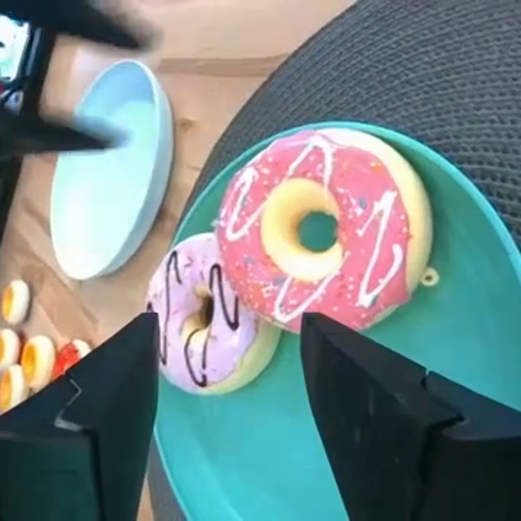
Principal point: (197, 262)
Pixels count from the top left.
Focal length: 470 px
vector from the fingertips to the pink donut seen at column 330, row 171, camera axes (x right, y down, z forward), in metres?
0.039, -0.051, 0.066

